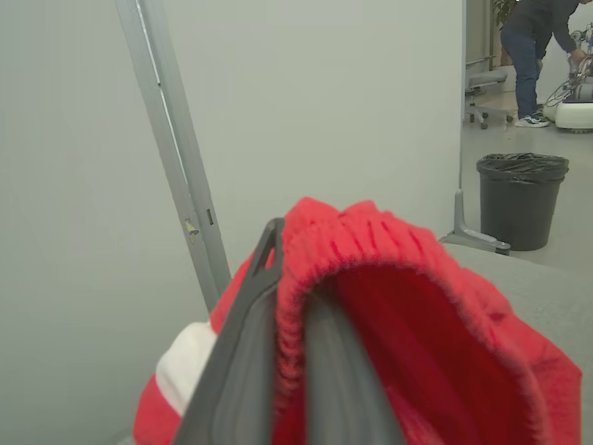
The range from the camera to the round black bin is 111.7 cm.
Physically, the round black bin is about 36.4 cm in length.
